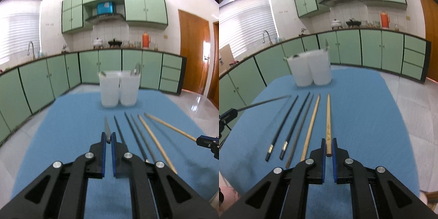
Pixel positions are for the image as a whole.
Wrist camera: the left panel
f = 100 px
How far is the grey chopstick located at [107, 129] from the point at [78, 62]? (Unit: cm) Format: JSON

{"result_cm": 225.1}

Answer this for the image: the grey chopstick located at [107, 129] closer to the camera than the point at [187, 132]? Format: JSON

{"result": true}

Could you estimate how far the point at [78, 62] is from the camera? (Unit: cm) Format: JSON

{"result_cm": 202.0}

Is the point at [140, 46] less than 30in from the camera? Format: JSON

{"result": false}

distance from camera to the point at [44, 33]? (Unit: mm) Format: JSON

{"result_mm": 1395}

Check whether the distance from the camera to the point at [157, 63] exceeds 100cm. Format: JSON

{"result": true}

